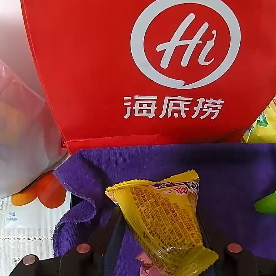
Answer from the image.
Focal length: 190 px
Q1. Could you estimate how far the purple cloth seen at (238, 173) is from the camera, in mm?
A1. The camera is separated from the purple cloth seen at (238, 173) by 223 millimetres.

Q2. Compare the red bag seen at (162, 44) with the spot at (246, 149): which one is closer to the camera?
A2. Between the red bag seen at (162, 44) and the spot at (246, 149), the one more in the foreground is the red bag seen at (162, 44).

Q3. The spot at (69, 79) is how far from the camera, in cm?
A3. The spot at (69, 79) has a depth from the camera of 13.5 centimetres.

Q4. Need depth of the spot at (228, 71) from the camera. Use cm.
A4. The range from the camera to the spot at (228, 71) is 14.0 centimetres.

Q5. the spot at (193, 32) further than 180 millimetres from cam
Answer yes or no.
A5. no

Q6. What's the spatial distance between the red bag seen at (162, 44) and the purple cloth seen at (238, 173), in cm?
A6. As the crow flies, the red bag seen at (162, 44) to the purple cloth seen at (238, 173) is 19.2 centimetres.

